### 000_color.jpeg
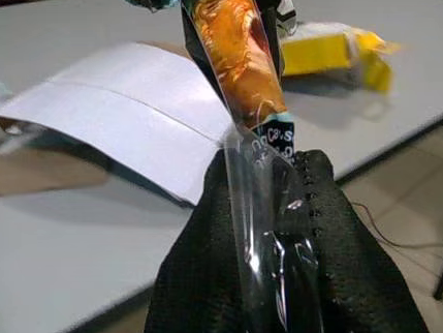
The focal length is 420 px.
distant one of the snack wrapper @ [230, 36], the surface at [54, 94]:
surface at [54, 94]
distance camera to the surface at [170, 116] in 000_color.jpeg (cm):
31.0
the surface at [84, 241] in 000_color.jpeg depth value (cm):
27.3
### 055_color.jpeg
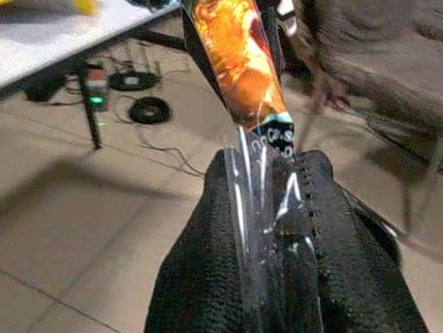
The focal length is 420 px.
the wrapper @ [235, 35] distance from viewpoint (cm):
12.0
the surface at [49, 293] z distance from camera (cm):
102.4
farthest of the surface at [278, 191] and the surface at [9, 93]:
surface at [9, 93]
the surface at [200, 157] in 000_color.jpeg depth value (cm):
29.5
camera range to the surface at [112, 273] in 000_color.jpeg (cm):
25.2
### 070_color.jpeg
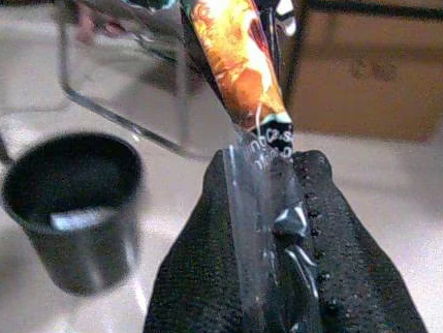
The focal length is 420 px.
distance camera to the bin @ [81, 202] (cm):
93.9
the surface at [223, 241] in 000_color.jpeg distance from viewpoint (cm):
6.6
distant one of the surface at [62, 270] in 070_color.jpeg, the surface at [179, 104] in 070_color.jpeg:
surface at [179, 104] in 070_color.jpeg
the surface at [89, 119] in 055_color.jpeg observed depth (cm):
138.7
